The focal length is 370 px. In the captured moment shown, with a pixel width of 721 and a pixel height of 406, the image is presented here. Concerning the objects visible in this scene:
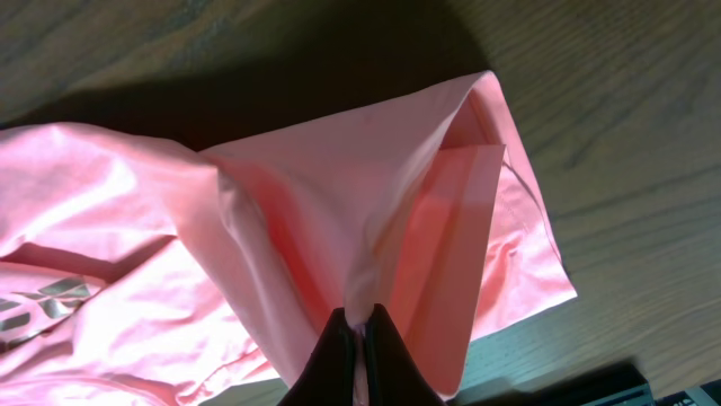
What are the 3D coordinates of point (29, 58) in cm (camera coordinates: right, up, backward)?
(-19.3, 8.4, -21.3)

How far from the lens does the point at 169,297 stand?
243 mm

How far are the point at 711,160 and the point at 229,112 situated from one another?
321mm

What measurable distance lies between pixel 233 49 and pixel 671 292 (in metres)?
0.371

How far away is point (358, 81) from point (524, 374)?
0.290 m

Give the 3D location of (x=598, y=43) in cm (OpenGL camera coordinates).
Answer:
(14.3, 9.4, -21.5)

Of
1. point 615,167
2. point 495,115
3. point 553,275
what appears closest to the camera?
point 495,115

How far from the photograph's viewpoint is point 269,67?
21.8 centimetres

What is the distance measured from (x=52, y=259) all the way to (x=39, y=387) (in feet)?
0.365

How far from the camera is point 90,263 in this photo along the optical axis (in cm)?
23.7

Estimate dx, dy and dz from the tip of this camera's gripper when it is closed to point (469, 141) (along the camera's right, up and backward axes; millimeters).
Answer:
(66, 70, -118)

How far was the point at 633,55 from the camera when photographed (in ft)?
0.713

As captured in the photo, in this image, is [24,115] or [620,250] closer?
[24,115]

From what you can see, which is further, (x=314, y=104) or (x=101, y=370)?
(x=101, y=370)

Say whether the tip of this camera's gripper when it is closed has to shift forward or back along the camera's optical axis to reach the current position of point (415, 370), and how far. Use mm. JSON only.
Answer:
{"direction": "back", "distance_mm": 32}

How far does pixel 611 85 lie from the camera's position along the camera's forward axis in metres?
0.224

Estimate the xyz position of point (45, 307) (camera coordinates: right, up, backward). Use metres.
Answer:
(-0.210, -0.071, -0.244)

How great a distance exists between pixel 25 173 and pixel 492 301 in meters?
0.311

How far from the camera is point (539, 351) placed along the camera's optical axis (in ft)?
1.027

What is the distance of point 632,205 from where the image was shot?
0.847 feet

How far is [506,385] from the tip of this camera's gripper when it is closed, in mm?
301

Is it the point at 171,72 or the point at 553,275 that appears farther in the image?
the point at 553,275

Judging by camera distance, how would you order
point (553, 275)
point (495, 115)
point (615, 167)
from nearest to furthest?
point (495, 115) → point (615, 167) → point (553, 275)

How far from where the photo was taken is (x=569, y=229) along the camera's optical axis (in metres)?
0.265

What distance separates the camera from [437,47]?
0.215m

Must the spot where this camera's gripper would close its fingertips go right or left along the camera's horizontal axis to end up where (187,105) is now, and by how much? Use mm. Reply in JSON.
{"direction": "left", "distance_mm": 105}

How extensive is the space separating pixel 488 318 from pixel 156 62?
28.6cm
